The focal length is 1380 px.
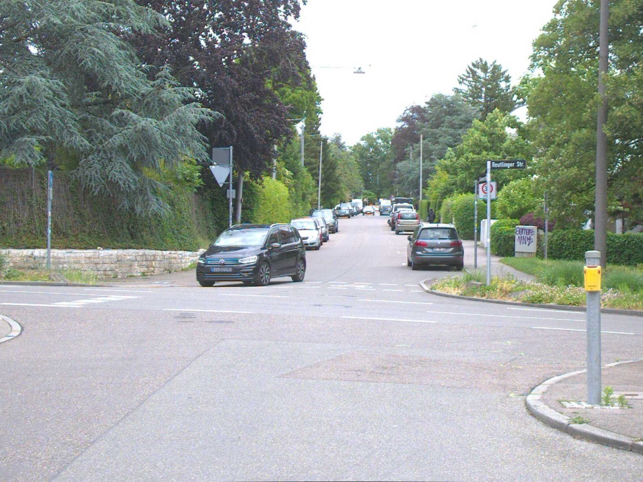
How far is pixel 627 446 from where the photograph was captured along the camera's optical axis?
9078 mm

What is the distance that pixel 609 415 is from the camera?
403 inches

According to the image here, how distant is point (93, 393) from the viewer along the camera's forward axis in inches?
461

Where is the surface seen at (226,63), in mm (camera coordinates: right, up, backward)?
(-3807, 7107, -55413)

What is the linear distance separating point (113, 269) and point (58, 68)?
605 cm

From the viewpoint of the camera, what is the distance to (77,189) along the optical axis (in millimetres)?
40873

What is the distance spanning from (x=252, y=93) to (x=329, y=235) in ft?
38.4

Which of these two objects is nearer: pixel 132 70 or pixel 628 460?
pixel 628 460

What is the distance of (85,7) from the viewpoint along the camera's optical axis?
38537 millimetres

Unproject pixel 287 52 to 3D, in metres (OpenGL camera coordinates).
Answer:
(-1.44, 7.77, -57.20)

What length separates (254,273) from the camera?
1405 inches

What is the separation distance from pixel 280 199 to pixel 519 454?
5827 centimetres

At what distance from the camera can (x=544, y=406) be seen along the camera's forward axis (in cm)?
1101

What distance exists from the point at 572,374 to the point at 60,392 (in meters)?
5.32

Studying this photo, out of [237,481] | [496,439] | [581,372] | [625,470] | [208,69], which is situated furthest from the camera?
[208,69]

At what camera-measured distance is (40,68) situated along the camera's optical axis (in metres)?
38.5

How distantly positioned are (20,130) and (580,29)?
16.7 metres

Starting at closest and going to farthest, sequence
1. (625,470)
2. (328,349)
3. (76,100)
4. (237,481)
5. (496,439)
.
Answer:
(237,481) < (625,470) < (496,439) < (328,349) < (76,100)

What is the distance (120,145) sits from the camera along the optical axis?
40.7 metres

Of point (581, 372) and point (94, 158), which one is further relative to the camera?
point (94, 158)

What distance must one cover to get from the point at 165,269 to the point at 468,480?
115 ft

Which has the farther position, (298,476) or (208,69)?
(208,69)

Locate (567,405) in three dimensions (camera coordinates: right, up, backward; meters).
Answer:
(1.96, -1.31, -10.97)
